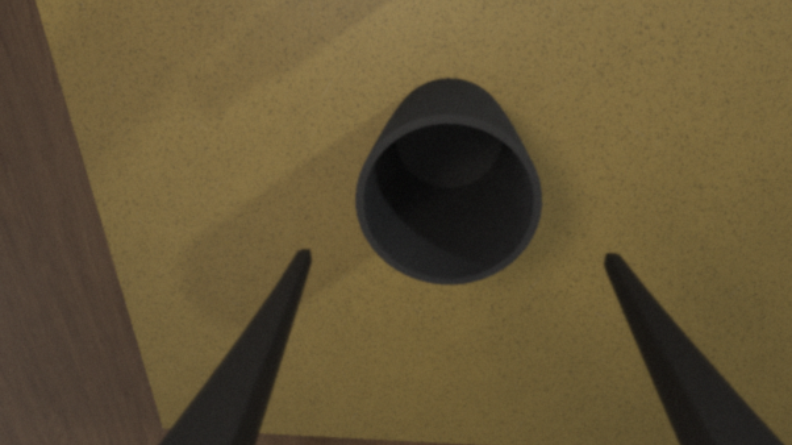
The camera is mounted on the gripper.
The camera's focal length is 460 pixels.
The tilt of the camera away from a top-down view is 28°.
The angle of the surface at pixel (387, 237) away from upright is 0°.
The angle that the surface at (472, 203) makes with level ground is 88°.
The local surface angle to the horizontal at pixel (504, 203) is 89°.
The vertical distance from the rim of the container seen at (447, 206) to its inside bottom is 0.135 m.
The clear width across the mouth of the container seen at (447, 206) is 0.094 m.
